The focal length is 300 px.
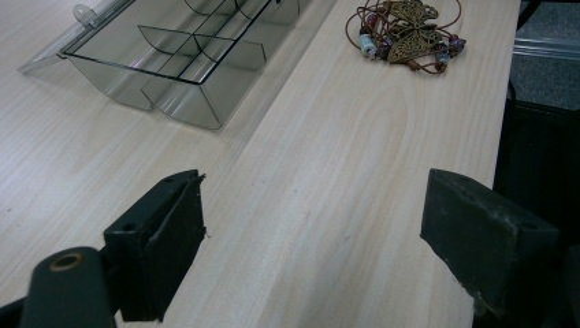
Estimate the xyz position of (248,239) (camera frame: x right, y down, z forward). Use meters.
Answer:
(-0.022, 0.040, 0.156)

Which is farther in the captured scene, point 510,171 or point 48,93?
point 48,93

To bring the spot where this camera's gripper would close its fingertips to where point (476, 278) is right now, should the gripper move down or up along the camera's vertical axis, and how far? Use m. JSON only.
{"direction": "down", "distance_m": 0.022}

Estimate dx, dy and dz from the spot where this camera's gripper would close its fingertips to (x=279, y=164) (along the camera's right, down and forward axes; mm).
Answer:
(-16, -7, 65)

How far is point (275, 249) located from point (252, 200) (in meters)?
0.03

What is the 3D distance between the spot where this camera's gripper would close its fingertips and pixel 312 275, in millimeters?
54

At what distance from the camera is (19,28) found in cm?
32.9

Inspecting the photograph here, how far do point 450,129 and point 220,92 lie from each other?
13.9cm

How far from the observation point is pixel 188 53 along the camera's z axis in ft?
0.79

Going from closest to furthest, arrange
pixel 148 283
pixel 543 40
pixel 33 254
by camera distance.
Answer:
pixel 148 283 < pixel 33 254 < pixel 543 40

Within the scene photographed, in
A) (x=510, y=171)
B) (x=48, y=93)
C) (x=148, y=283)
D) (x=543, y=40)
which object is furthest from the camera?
(x=543, y=40)

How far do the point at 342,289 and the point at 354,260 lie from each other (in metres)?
0.01

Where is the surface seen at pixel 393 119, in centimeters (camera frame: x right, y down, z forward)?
(6.4, -2.8, 18.3)

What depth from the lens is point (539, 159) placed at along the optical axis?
23.3 centimetres

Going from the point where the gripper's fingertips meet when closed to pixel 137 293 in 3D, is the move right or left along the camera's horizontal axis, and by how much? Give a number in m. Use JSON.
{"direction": "left", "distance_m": 0.042}

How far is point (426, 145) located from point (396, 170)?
0.03m

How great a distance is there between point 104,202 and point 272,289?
0.12m

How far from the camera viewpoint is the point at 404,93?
0.634 ft

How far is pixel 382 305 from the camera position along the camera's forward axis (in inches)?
5.15

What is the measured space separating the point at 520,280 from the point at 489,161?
0.369 ft

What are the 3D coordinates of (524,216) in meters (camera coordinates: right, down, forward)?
(0.054, 0.012, 0.068)

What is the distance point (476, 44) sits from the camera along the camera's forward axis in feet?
0.68

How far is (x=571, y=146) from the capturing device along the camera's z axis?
0.736ft

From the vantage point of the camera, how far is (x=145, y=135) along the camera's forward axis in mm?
210

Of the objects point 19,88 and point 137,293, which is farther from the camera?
point 19,88

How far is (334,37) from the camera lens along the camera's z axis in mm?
234
